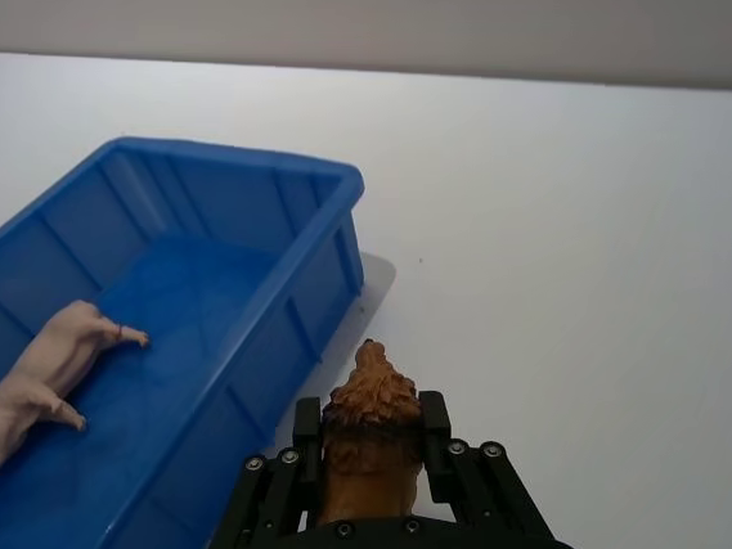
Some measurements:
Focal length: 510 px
What depth would a depth sensor at the camera report for the reddish-brown lion figurine at <364, 385>? No need to be exact. Tell me briefly.

Around 16 cm.

Relative to the camera, is point <423, 125> nearer than the blue plastic bin at <241, 154>? True or false?

False

Need the farther of point <143, 540> and point <257, 370> from the camera. Answer in a sentence.

The farther one is point <257, 370>.

Tell me how far into the scene point <251, 79> sits, measured from the camera. No need to be exact. Answer in a sentence.

That's 50 cm.

Does point <677, 296> or point <660, 548> sit farther from the camera? Answer in a sentence.

Point <677, 296> is farther.

